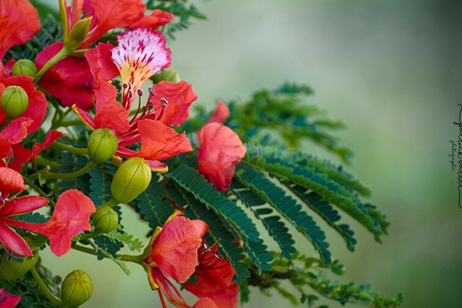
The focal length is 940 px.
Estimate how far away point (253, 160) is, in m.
0.642
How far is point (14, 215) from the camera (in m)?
0.506
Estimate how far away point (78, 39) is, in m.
0.567
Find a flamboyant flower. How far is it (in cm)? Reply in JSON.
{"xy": [0, 222], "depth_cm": 50.5}
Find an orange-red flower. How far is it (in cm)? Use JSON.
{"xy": [147, 110], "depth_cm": 57.9}
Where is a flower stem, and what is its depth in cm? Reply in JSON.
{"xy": [71, 173], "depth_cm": 55.2}
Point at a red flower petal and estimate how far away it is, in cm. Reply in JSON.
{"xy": [64, 221], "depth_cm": 48.8}
